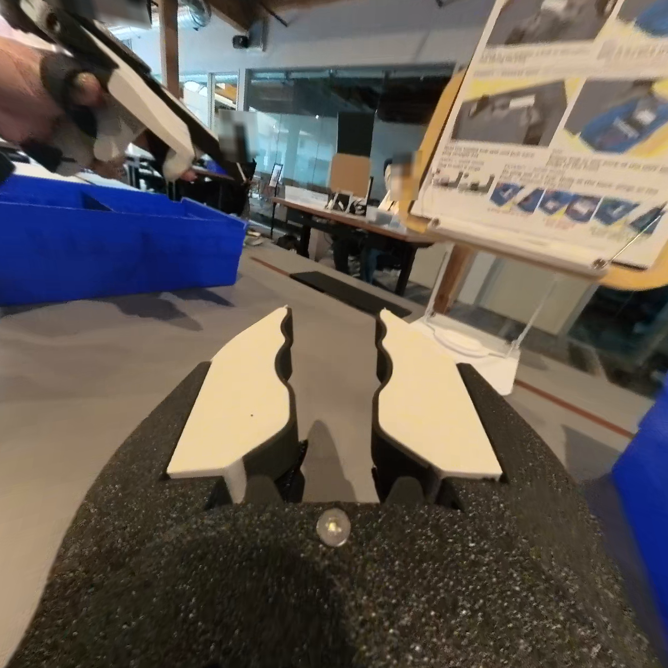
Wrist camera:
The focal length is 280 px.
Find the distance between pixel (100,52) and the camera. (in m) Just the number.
0.162

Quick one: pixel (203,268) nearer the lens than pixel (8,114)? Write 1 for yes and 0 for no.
0

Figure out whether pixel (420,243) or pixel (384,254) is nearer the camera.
pixel (420,243)

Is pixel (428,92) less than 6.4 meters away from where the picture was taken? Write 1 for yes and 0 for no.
1

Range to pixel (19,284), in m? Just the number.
0.281

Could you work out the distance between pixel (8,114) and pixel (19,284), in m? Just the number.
0.161

